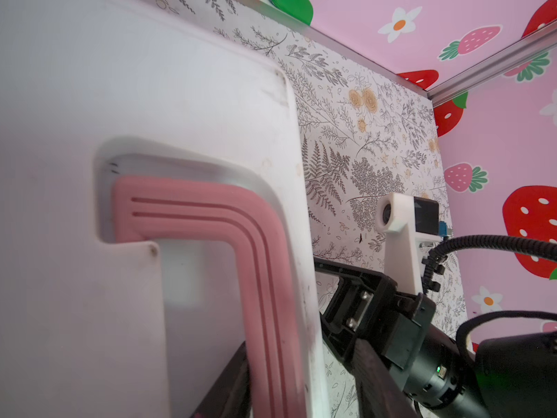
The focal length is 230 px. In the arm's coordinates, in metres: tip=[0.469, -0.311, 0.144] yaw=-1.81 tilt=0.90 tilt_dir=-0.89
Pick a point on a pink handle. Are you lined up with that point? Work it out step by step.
Pink handle: at (162, 208)
Spot straight below the gripper: (295, 350)
Gap right in the picture ≈ -0.054 m
Gap up in the picture ≈ 0.049 m
Picture right, in the arm's axes = (cos(yaw), sin(yaw)) = (cos(-1.81), sin(-1.81)) = (-0.237, -0.972)
Picture up, in the arm's axes = (-sin(yaw), cos(yaw)) = (0.972, -0.237)
Move = gap right × picture right + gap up × picture up = -0.054 × (-0.237, -0.972) + 0.049 × (0.972, -0.237) = (0.060, 0.041) m
New position = tip + move = (0.469, -0.311) + (0.060, 0.041) = (0.529, -0.270) m
Length of the move = √(0.060² + 0.041²) = 0.073 m
Lined up (within 0.02 m)? 0.073 ≥ 0.02, so no
